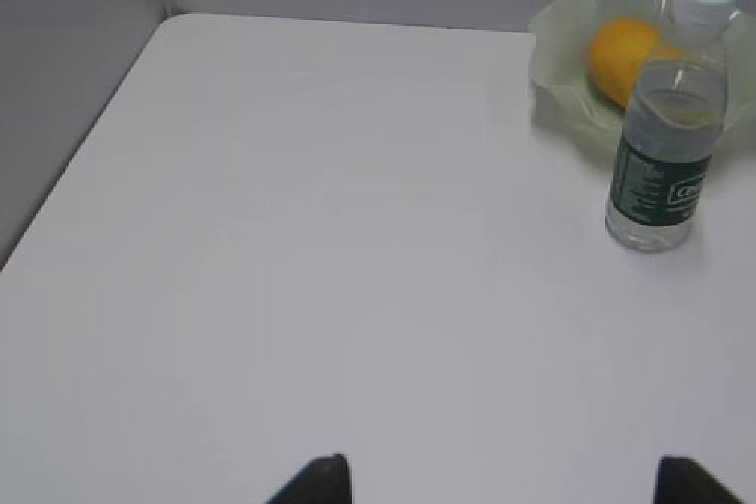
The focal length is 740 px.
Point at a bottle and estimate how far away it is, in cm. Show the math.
Location: (679, 100)
Opposite edges: (632, 98), (722, 127)
Apparent span = sqrt((722 - 632)^2 + (127 - 98)^2) = 95 px
Physical span ≈ 5.6 cm
Depth = focal length * physical span / apparent span = 740 * 5.6 / 95 = 43.6 cm
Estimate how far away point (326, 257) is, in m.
0.492
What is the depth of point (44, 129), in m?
0.516
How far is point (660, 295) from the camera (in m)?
0.480
